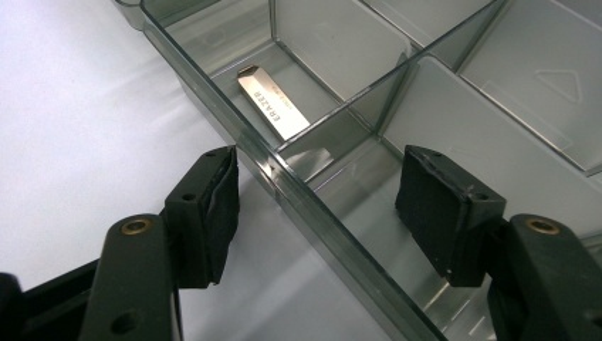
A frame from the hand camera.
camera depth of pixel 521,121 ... 12.1 centimeters
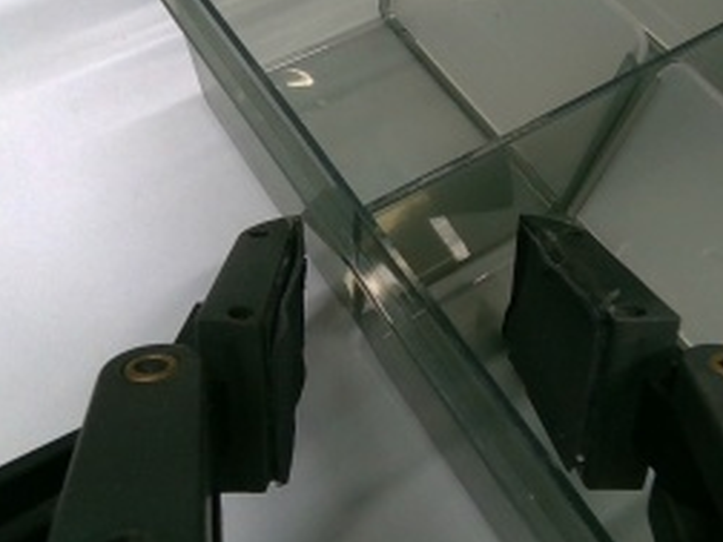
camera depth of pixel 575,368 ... 6.9 centimeters
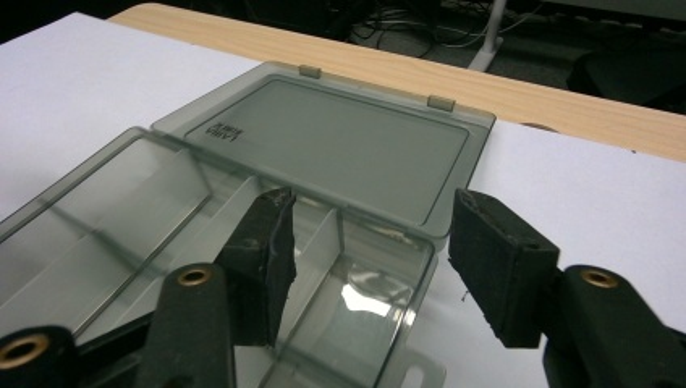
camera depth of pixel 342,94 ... 28.7 centimeters
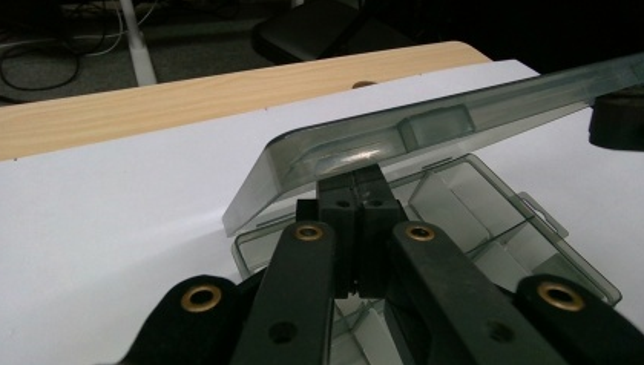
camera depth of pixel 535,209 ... 24.3 centimeters
